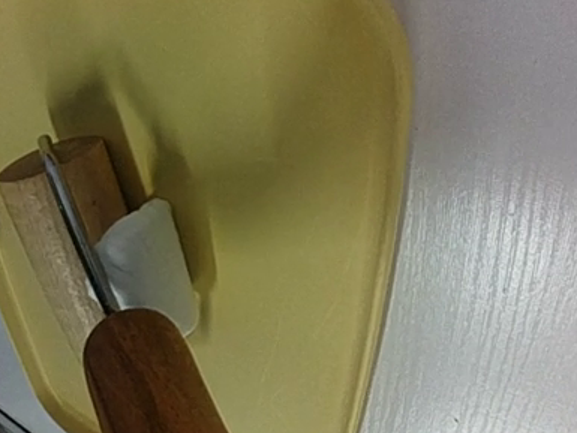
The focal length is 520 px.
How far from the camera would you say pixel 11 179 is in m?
0.152

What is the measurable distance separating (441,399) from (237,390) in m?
0.088

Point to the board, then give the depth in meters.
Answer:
[272,114], 0.135 meters

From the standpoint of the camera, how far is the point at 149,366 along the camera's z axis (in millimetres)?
103

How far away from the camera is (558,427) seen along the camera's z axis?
0.465ft

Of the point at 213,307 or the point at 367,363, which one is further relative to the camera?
the point at 213,307

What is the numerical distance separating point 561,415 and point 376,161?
9.9cm

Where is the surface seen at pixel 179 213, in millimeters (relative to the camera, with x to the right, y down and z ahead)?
(-37, -1, 170)

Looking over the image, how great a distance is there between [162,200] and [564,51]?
12.1 centimetres

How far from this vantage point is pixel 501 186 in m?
0.117

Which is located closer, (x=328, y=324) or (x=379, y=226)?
(x=379, y=226)

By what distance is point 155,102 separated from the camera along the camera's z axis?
0.494 feet

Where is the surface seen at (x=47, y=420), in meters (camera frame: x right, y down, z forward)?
(-0.197, 0.174, 0.377)

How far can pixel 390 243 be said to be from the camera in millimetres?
139

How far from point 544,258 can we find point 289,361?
0.099 meters

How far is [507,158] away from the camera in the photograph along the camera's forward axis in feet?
0.371

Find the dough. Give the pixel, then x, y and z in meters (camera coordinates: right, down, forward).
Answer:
(149, 267), at (-0.043, 0.016, 0.155)

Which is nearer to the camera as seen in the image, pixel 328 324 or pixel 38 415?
pixel 328 324

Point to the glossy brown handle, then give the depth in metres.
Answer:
(174, 414), 0.091 metres

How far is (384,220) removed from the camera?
13.6 cm
